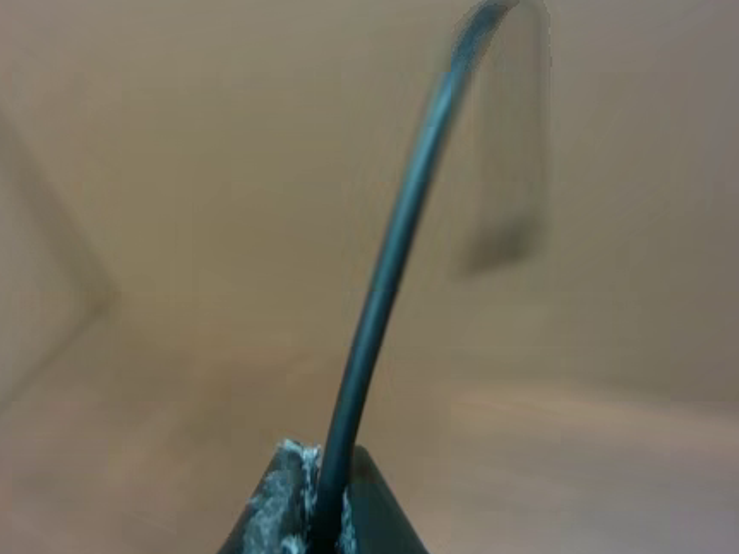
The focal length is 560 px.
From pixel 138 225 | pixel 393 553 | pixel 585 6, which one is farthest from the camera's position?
pixel 138 225

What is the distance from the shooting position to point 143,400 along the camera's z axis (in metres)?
0.90

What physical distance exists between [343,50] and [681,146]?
314mm

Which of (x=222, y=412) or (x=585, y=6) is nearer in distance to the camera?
(x=585, y=6)

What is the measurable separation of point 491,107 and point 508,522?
0.42 m

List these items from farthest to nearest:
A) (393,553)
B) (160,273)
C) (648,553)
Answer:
(160,273), (648,553), (393,553)

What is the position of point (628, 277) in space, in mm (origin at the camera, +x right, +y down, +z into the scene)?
(258, 0, 572)

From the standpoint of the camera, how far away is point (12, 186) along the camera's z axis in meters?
0.97

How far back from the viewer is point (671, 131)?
467 mm

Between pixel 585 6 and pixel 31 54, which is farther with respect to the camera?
pixel 31 54

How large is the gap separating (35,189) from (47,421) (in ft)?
1.35

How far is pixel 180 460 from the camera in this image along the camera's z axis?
2.541 ft

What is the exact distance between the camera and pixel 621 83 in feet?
1.50

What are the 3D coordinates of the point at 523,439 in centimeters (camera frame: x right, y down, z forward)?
(17.9, 19.0, 66.4)

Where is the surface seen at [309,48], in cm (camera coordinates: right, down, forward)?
(-6.1, -23.1, 55.7)

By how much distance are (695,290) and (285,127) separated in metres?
0.46

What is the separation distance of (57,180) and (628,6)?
2.884ft

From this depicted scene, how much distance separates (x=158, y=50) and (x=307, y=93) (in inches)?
8.02

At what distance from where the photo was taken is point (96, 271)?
41.45 inches

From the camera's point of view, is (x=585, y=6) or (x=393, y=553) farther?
(x=585, y=6)

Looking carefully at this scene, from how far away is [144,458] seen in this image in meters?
0.79

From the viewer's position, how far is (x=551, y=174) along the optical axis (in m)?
0.54

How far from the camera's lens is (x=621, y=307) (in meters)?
0.60
